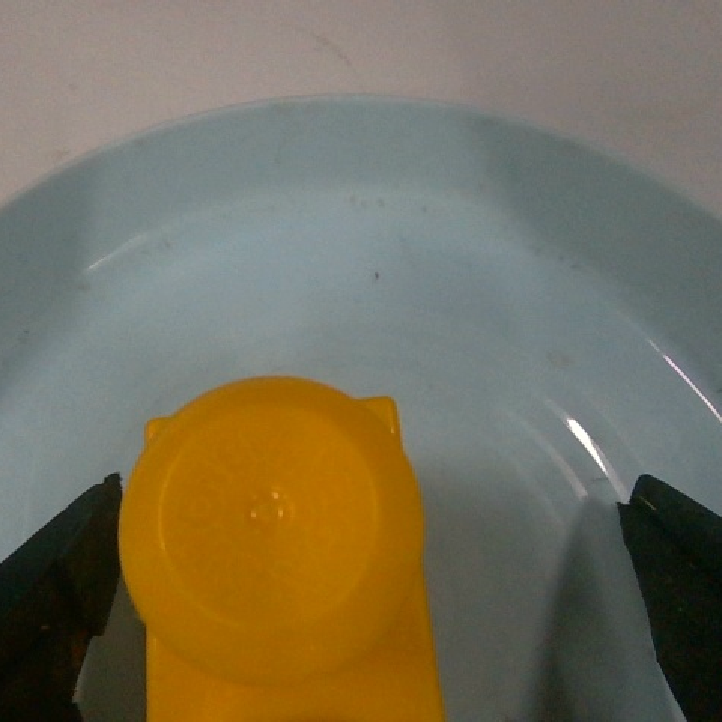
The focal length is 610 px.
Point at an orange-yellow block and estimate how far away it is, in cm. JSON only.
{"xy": [271, 519], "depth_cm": 6.4}
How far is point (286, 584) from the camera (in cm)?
6.2
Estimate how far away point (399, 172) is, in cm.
12.4
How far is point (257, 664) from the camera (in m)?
0.060
